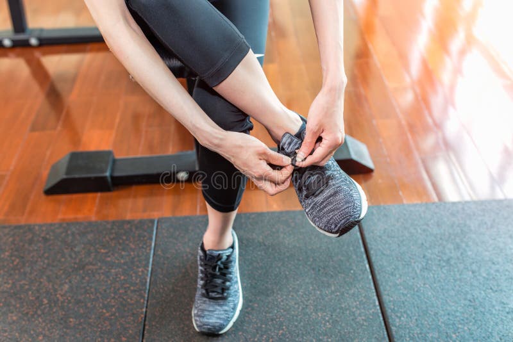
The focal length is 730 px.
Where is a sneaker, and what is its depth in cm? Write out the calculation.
Pixel: (325, 191)
Opposite edges: (283, 136), (352, 227)
Apparent size = sqrt((352 - 283)^2 + (227 - 136)^2) = 114 px
Physical size ≈ 21.5 cm
Depth = focal length * physical size / apparent size = 730 * 21.5 / 114 = 137.7 cm
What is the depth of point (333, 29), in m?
1.39
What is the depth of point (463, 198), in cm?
186.5
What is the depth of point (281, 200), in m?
1.89
